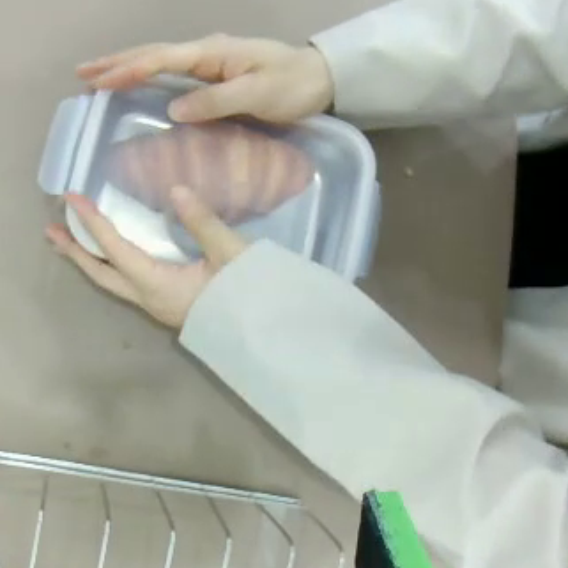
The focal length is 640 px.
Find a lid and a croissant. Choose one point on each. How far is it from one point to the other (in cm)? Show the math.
Lid: pixel (294, 186), depth ≈ 42.7 cm
Croissant: pixel (245, 170), depth ≈ 40.9 cm
Difference across the image ≈ 3.6 cm
Depth difference = 42.7 - 40.9 = 1.8 cm
Straight-line distance = √(difference across the image² + depth difference²) = √(3.6² + 1.8²) = 4.0 cm
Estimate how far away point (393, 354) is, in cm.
33.7
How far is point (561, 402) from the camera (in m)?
0.42
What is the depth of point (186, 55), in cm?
34.4
